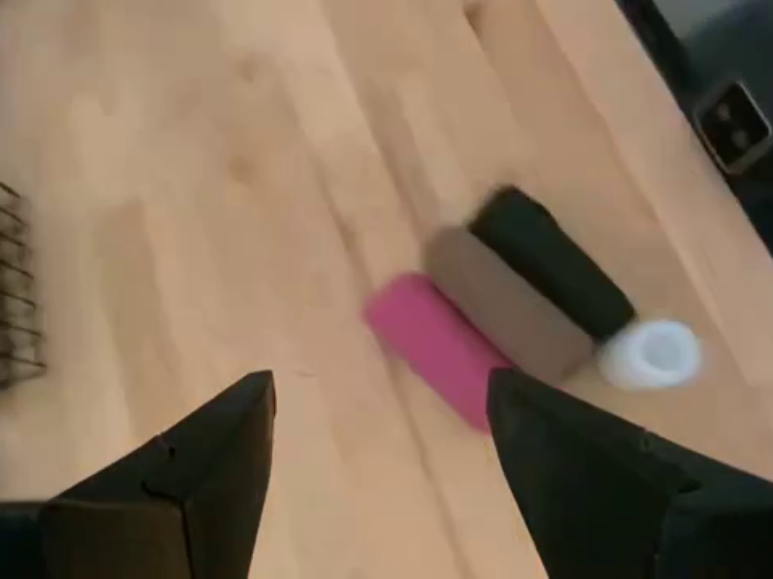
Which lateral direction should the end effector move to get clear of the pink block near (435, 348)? left
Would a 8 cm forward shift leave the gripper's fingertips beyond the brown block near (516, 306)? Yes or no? no
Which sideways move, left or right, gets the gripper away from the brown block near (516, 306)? left
